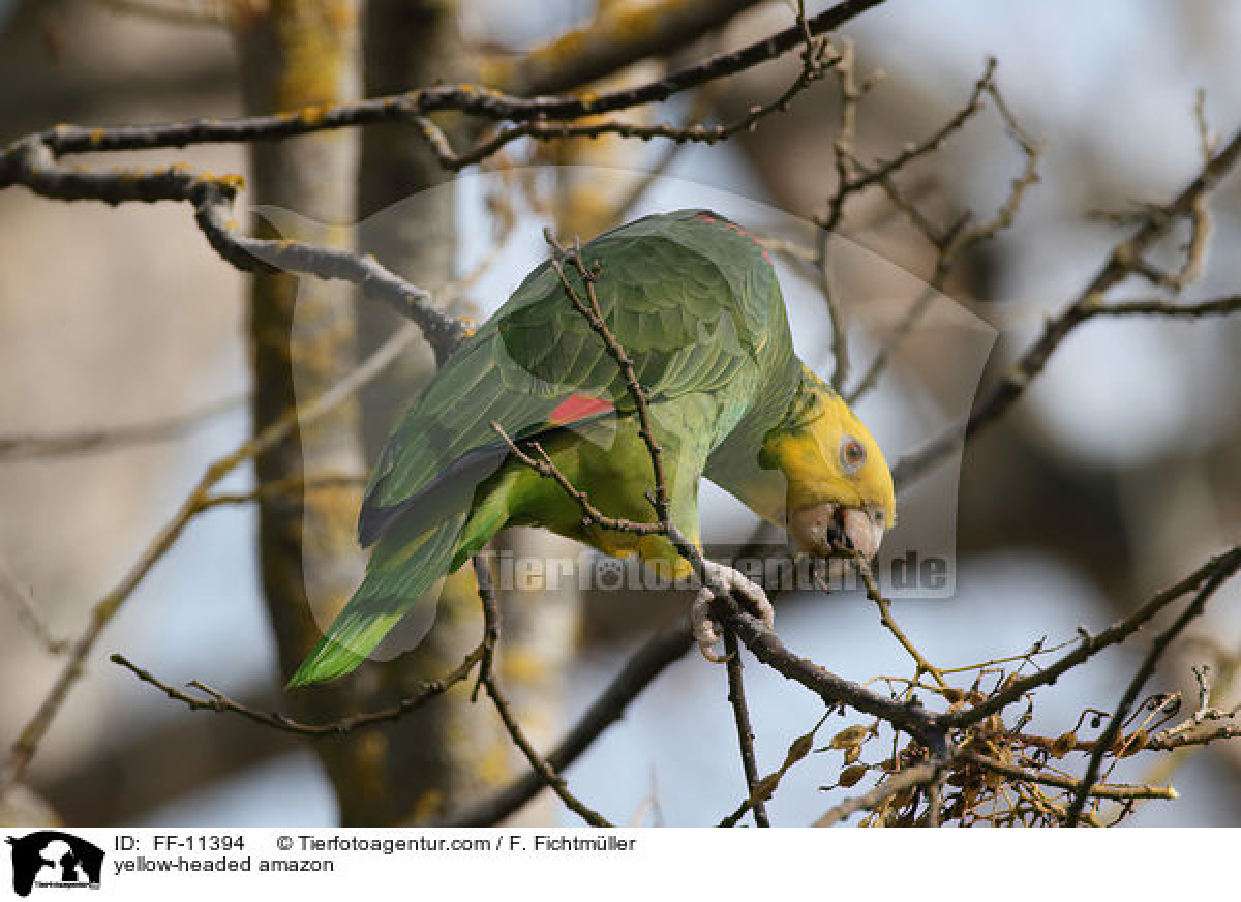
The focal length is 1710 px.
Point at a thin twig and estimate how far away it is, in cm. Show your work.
Location: (303, 727)
Endpoints: (112, 660), (460, 681)
Span in pixels = √((460 − 112)² + (681 − 660)²) = 349 px
True span ≈ 14.5 cm
Depth = focal length × true span / span in pixels = 1710 × 14.5 / 349 = 71.0 cm
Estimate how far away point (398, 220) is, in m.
0.956
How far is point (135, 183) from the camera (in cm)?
80.8
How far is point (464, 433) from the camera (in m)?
0.690
